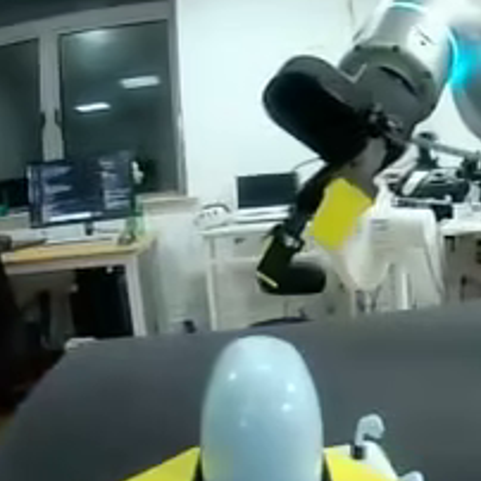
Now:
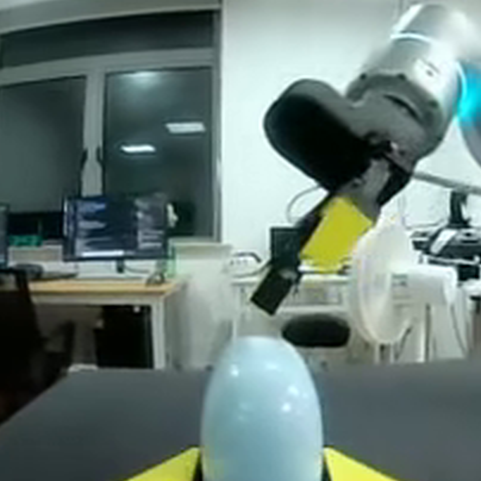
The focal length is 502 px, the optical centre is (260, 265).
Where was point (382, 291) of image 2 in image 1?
[362, 237]
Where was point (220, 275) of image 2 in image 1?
[189, 228]
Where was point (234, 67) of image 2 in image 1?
[189, 19]
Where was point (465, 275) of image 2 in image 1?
[439, 215]
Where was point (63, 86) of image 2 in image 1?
[15, 51]
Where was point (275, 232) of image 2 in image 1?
[241, 181]
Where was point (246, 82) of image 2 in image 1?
[201, 33]
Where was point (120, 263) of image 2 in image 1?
[88, 224]
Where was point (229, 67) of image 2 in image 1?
[184, 19]
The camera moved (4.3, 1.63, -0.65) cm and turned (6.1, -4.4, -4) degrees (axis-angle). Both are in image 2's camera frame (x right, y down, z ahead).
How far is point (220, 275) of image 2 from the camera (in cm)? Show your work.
Match in image 1: (189, 228)
Lens distortion: small
Corrected for the turn = (189, 228) rotated by (-6.1, 4.4, 4) degrees = (229, 278)
Shift in x = 229 − 220 = 9 px, too small to triangulate
Depth ≈ 265.1 cm
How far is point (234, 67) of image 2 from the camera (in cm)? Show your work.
Match in image 1: (189, 19)
Lens distortion: too large to triangulate
Depth ≈ 277.1 cm
